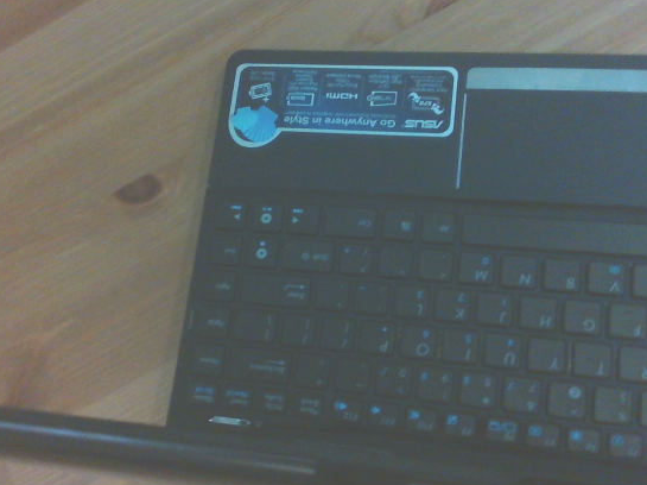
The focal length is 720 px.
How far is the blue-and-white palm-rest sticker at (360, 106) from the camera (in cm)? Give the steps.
Physical span ≈ 10.8 cm
Edges: (232, 104), (454, 108)
Span in pixels = √((454 − 232)² + (108 − 104)²) = 222 px
Distance = focal length × physical span ÷ span in pixels = 720 × 10.8 ÷ 222 = 35.0 cm
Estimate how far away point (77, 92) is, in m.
0.39
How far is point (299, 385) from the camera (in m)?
0.32
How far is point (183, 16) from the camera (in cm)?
38.4
